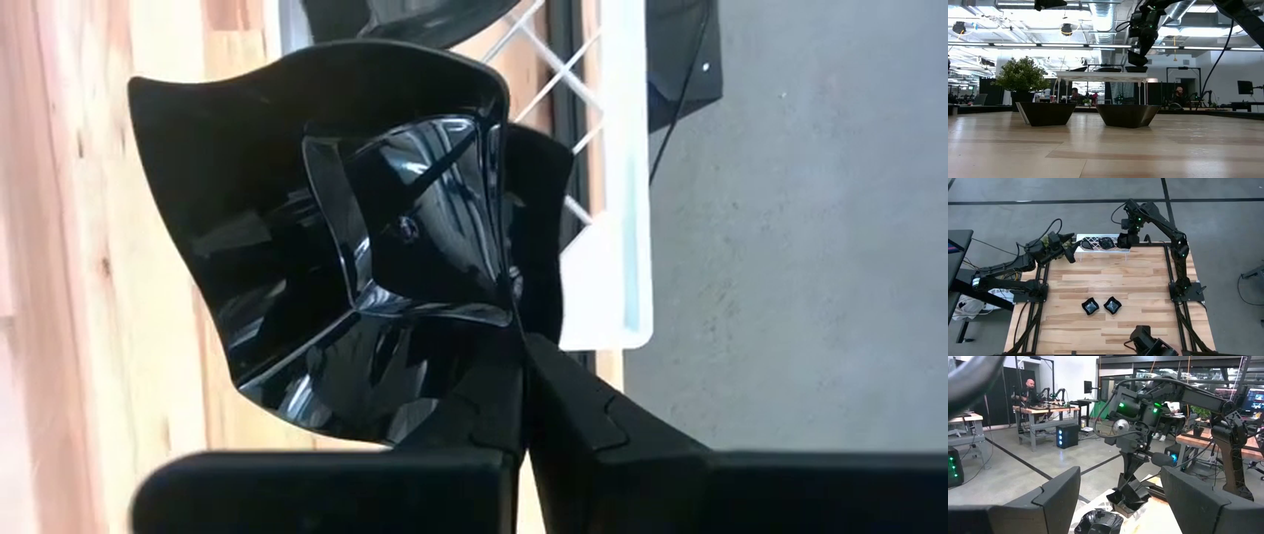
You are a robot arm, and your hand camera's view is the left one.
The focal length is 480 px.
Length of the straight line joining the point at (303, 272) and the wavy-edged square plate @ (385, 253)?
Roughly 2.3 cm.

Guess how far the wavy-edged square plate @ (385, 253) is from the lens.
That's 12.1 cm.

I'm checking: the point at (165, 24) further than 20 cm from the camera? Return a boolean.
True

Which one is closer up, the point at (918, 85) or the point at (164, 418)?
The point at (164, 418) is closer.

